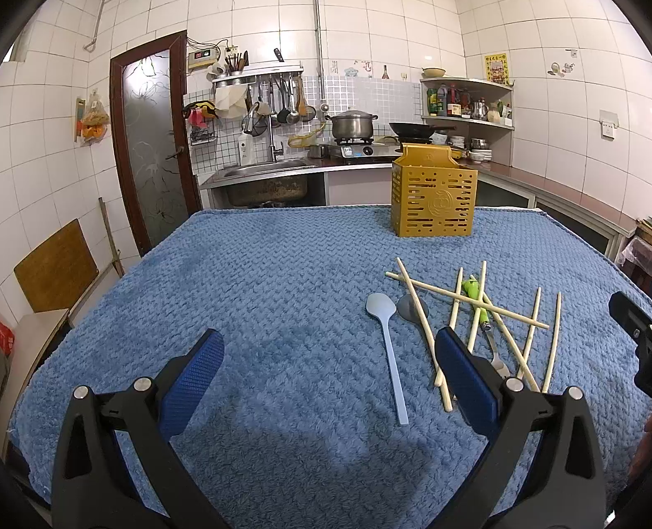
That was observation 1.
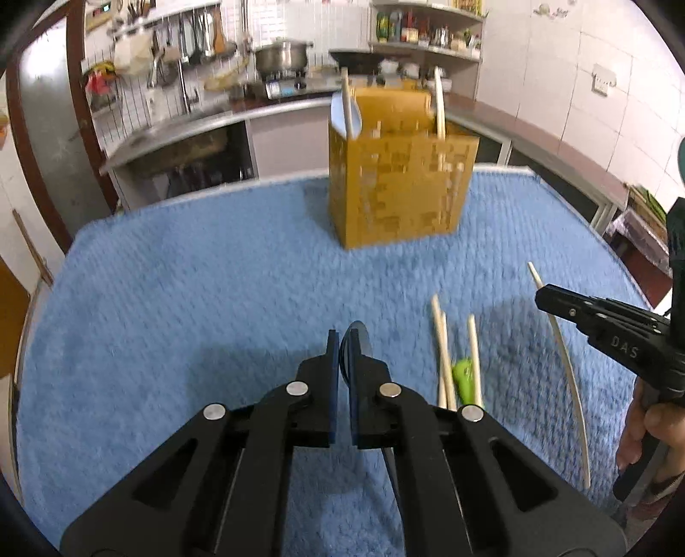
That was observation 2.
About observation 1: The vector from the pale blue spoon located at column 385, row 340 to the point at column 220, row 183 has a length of 1.11m.
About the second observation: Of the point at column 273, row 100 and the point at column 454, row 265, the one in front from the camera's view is the point at column 454, row 265.
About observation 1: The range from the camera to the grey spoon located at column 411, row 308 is 0.27m.
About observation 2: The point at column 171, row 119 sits 0.95m from the camera.
